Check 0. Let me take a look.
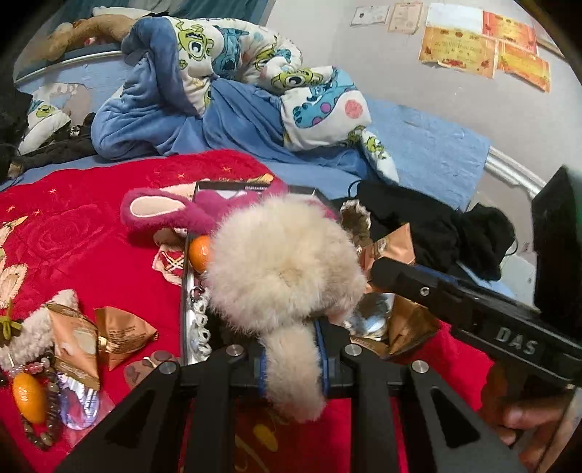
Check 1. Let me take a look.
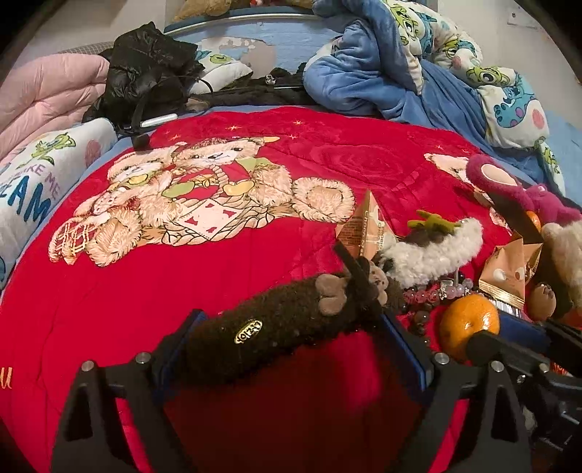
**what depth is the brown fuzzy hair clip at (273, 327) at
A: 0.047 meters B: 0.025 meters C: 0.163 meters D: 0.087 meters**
D

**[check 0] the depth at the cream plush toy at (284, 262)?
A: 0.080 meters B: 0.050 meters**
A

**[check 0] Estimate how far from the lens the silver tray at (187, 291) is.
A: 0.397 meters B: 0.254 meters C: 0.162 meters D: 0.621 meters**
C

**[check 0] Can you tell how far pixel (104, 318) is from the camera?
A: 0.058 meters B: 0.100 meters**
B

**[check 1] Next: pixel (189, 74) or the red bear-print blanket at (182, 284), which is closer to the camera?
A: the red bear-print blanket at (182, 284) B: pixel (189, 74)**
A

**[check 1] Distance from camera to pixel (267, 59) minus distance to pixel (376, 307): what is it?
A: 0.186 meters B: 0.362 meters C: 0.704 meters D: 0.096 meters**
C

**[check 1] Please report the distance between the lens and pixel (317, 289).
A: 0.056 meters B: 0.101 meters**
B

